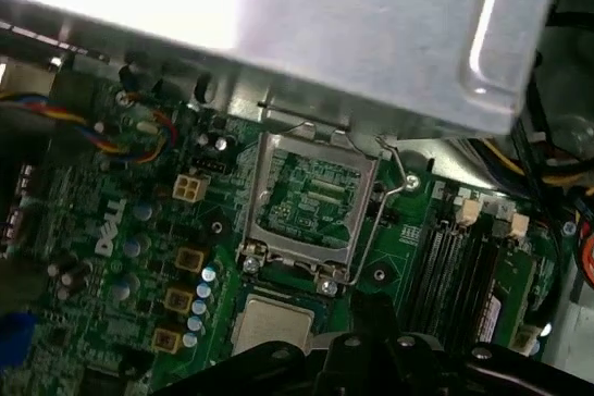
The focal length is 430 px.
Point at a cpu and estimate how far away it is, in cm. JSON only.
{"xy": [274, 329], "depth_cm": 18.7}
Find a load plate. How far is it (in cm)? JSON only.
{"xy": [304, 201], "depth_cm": 19.4}
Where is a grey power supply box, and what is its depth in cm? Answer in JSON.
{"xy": [367, 16], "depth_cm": 5.0}
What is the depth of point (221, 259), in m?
0.194
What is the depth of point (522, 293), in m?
0.155
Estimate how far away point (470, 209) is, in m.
0.174
